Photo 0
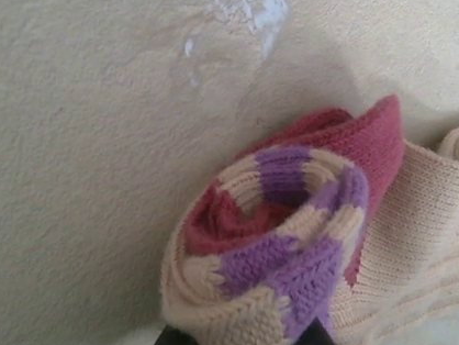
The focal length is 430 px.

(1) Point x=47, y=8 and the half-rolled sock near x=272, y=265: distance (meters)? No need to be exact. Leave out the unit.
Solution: 0.05
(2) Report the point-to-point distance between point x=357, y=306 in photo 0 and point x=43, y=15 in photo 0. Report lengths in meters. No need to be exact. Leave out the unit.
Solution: 0.10
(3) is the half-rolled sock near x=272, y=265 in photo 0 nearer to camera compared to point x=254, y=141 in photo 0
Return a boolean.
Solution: true
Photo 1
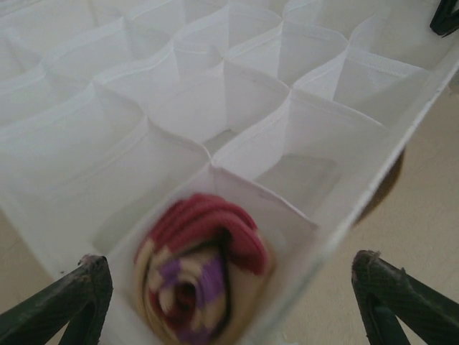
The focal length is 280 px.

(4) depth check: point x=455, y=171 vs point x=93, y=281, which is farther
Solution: point x=455, y=171
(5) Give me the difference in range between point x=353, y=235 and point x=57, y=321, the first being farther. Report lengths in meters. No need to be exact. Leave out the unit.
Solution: 0.16
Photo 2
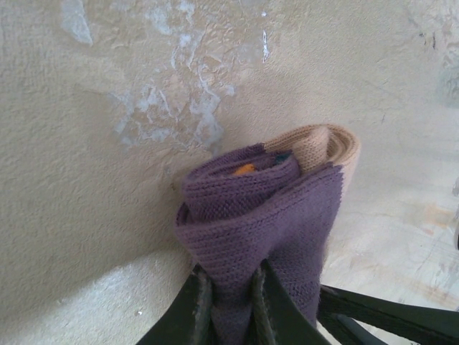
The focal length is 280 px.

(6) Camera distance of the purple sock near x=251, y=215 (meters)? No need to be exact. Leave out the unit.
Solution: 0.08
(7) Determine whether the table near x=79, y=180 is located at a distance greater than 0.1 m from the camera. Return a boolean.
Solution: false
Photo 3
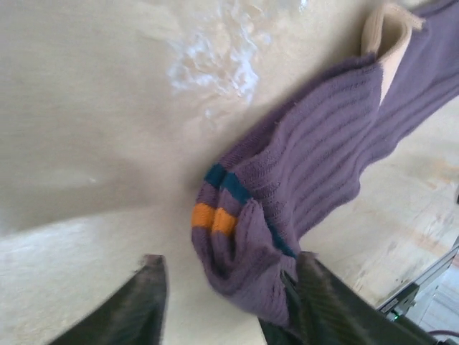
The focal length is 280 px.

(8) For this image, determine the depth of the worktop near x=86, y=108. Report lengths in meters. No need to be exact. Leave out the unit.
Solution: 0.09
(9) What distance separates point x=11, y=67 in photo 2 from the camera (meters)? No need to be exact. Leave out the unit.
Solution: 0.07
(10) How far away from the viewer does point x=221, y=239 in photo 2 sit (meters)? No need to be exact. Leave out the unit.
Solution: 0.07
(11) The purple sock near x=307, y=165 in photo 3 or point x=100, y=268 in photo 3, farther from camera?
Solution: purple sock near x=307, y=165 in photo 3
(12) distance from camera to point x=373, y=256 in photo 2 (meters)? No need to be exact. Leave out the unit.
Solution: 0.23
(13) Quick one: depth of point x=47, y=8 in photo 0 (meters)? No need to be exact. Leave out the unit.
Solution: 0.07
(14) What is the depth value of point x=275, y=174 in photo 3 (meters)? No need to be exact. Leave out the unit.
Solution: 0.12
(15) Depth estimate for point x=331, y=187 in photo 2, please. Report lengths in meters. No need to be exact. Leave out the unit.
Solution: 0.09
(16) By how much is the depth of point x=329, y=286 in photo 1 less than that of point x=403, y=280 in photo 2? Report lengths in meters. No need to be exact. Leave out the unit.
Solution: 0.08
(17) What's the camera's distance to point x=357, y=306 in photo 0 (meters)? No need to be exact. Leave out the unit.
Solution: 0.12
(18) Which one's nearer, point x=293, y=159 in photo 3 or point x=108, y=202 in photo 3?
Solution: point x=108, y=202 in photo 3
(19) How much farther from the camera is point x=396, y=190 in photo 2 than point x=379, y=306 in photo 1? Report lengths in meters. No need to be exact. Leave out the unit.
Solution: 0.15
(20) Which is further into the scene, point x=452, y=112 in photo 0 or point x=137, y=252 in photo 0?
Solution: point x=452, y=112 in photo 0
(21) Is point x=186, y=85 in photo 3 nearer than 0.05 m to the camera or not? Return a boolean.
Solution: false
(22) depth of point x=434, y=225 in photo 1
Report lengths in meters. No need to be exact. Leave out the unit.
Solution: 0.22
